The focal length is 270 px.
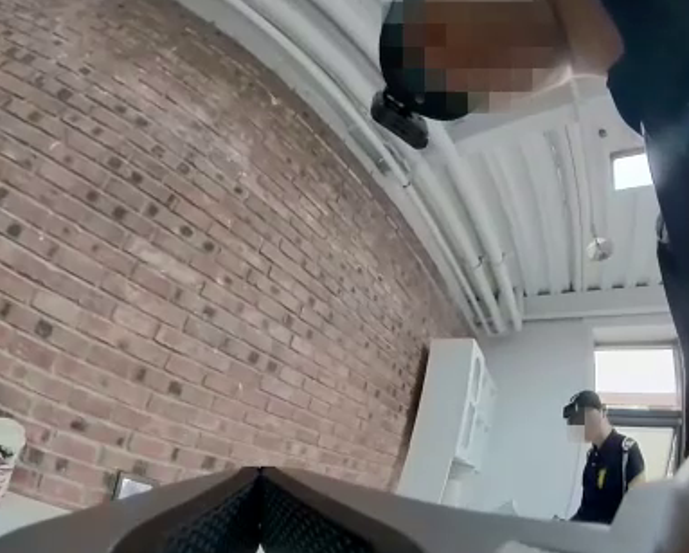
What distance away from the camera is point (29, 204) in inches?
14.33

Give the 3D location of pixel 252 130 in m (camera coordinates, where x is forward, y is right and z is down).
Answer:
(0.950, -0.303, -0.552)

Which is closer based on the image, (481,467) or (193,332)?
(193,332)

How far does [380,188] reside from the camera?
5.266 feet

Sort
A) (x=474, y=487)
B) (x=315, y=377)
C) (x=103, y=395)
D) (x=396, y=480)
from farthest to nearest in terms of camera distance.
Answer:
1. (x=474, y=487)
2. (x=396, y=480)
3. (x=315, y=377)
4. (x=103, y=395)

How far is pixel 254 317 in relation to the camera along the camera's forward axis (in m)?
0.791

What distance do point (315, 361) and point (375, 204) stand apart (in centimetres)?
91.5

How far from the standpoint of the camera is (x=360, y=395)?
1142mm

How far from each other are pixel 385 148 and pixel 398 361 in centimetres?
106.3

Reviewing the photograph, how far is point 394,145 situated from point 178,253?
115.2 centimetres

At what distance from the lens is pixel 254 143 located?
3.085 ft

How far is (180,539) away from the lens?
3.9cm

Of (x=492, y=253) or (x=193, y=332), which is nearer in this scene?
(x=193, y=332)

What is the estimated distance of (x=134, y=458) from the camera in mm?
418

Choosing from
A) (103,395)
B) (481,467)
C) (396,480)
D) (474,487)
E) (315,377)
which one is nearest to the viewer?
(103,395)

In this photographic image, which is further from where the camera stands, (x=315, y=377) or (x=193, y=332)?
(x=315, y=377)

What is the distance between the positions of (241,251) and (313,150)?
644mm

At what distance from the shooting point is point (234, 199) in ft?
2.699

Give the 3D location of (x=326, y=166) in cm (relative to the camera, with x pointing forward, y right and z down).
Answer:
(124.5, -6.4, -49.3)

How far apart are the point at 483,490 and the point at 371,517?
2.564 meters

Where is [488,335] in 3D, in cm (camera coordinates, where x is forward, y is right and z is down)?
(263.8, 142.0, 51.4)

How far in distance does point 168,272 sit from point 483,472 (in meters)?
2.561

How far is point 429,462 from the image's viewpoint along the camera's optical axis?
4.004ft
